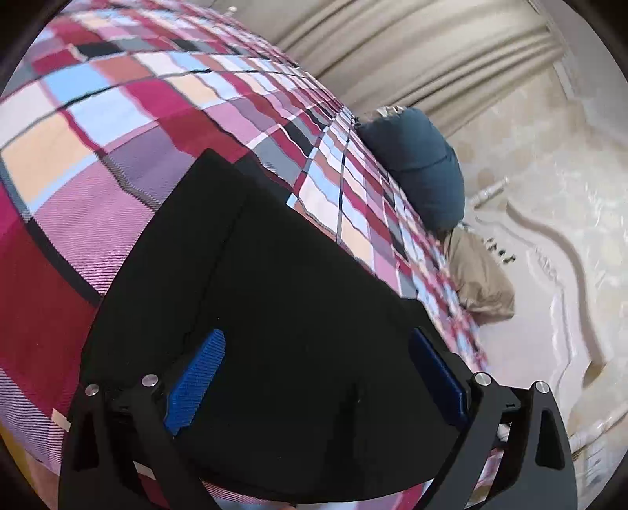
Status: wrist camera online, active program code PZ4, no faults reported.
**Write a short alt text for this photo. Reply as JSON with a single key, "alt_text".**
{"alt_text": "A gripper reaching toward a black cloth on a bed with a colorful checked cover and pillows"}

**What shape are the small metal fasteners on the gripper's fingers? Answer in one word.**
Round

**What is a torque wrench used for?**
Tightening fasteners to a set torque

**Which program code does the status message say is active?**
The active program code is PZ4.

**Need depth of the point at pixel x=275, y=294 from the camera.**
In camera coordinates, the point at pixel x=275, y=294 has a depth of 138 millimeters.

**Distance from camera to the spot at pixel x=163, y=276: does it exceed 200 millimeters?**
No

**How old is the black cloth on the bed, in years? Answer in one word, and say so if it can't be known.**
Unknown

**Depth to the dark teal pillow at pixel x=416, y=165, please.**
The distance between the lens and the dark teal pillow at pixel x=416, y=165 is 741 millimeters.

